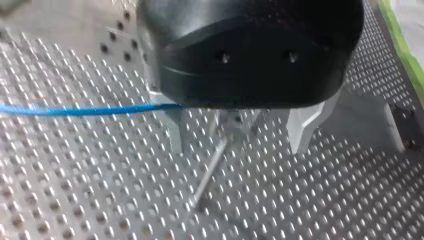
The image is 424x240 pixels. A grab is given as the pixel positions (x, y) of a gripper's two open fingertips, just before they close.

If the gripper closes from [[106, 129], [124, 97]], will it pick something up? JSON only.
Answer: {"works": true}

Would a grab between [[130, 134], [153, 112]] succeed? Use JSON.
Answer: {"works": true}

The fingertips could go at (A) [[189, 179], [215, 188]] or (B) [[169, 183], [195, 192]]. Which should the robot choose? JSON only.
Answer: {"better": "A", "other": "finger_hits_object"}

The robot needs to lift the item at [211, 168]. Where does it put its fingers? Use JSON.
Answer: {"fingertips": [[190, 179], [217, 193]]}

